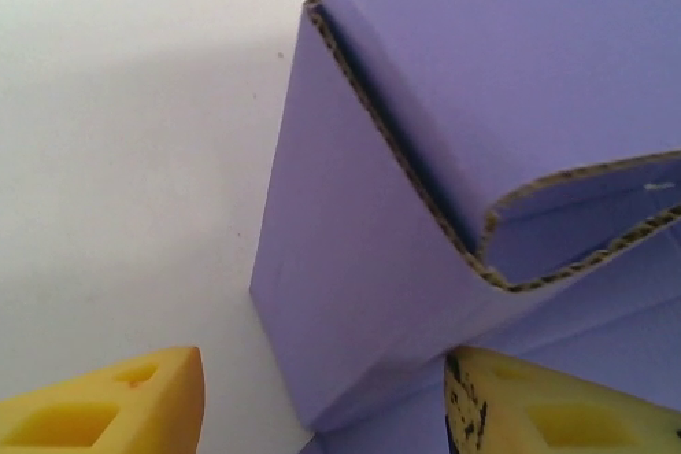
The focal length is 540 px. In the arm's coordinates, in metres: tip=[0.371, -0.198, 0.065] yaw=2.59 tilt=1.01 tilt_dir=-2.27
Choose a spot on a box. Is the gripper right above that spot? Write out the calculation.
Box: at (541, 77)
Where the gripper would land: (305, 390)
Offset right in the picture ≈ 0.017 m
Offset up in the picture ≈ 0.029 m
Picture right, in the arm's axes = (cos(yaw), sin(yaw)) = (cos(2.59), sin(2.59)) = (-0.852, 0.524)
Picture up, in the arm's axes = (-sin(yaw), cos(yaw)) = (-0.524, -0.852)
Move = offset right × picture right + offset up × picture up = 0.017 × (-0.852, 0.524) + 0.029 × (-0.524, -0.852) = (-0.030, -0.016) m
Target = tip + move = (0.371, -0.198) + (-0.030, -0.016) = (0.341, -0.214) m
Distance to move = √((-0.030)² + (-0.016)²) = 0.034 m
Lined up (within 0.02 m)? 0.034 ≥ 0.02, so no
